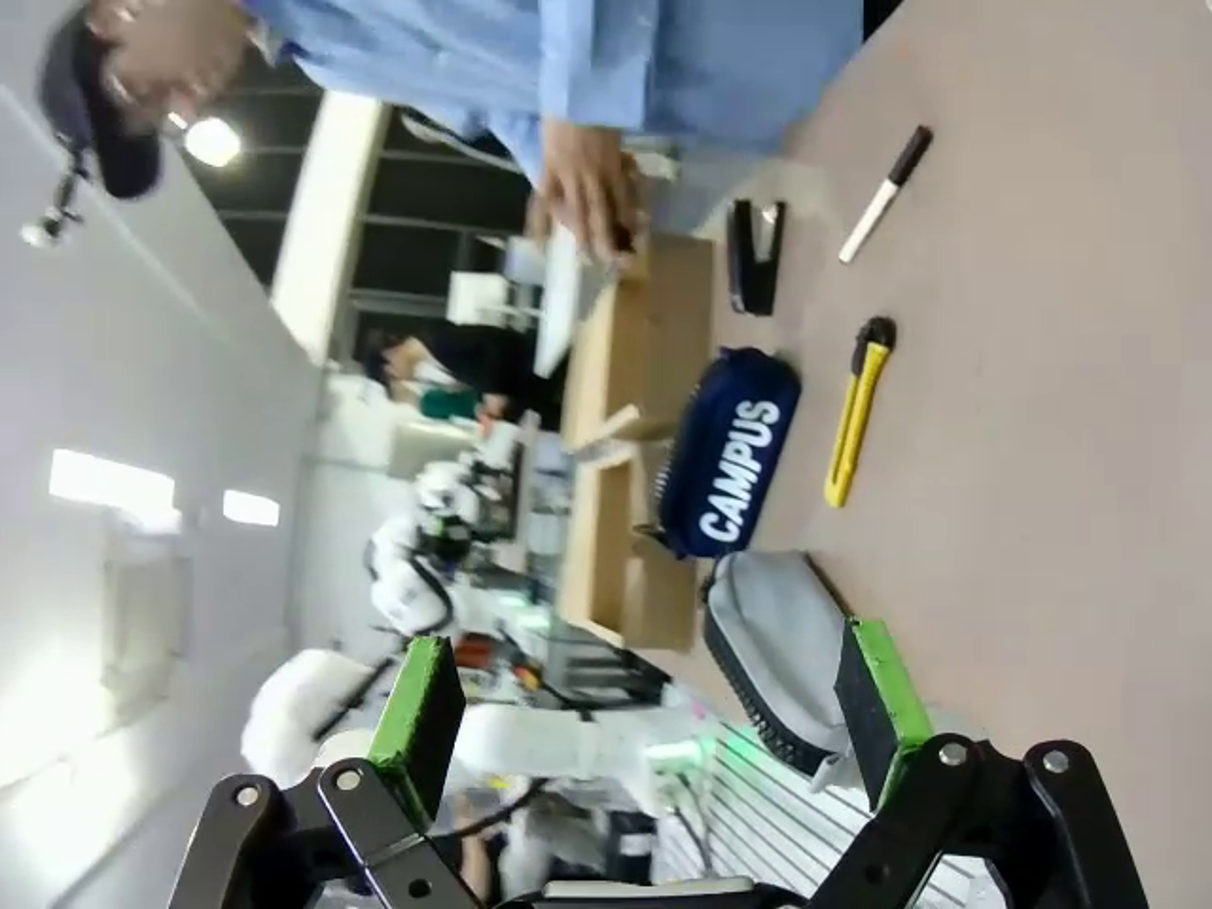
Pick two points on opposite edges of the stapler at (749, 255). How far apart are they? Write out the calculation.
Physical size ≈ 5.1 cm
Edges: (728, 253), (779, 259)
Size in the image = √((779 − 728)² + (259 − 253)²) = 51 px
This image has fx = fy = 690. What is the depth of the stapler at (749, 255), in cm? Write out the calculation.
Distance = focal length × physical size ÷ size in the image = 690 × 5.1 ÷ 51 = 69.0 cm
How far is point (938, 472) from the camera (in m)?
0.402
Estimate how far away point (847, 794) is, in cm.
64.8
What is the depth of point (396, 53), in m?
0.600
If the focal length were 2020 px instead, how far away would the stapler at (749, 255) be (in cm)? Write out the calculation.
Distance = focal length × physical size ÷ size in the image = 2020 × 5.1 ÷ 51 = 202.0 cm
